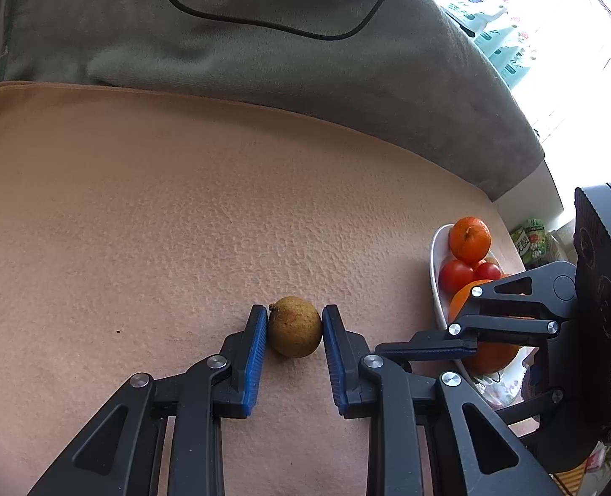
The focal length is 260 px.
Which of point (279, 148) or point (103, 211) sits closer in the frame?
point (103, 211)

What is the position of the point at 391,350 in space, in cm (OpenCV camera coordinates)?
(5.0, 5.9, 13.4)

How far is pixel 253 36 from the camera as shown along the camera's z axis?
0.472ft

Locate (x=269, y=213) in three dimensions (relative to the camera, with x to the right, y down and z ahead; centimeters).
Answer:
(-2.3, -2.2, 16.3)

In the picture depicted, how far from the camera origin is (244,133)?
0.626 feet

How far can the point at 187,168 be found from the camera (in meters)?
0.151

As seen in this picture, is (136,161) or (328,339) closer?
(328,339)

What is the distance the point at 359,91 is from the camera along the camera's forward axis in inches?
7.58

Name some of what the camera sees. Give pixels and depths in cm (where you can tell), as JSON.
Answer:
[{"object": "peach cloth", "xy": [131, 218], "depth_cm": 11.7}, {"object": "grey blanket", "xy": [258, 59], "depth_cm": 15.7}, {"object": "black cable", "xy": [282, 28]}]

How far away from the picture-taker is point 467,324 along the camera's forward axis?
120 millimetres

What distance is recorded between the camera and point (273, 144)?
20.0 cm

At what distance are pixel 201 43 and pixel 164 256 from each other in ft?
0.534

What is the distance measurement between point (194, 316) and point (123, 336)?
0.036 meters

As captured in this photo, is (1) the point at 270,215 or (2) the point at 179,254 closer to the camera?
(2) the point at 179,254

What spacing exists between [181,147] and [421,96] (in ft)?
0.742

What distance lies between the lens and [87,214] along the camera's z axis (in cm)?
10.4

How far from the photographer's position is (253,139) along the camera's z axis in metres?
0.192

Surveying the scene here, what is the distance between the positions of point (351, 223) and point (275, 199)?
61 mm
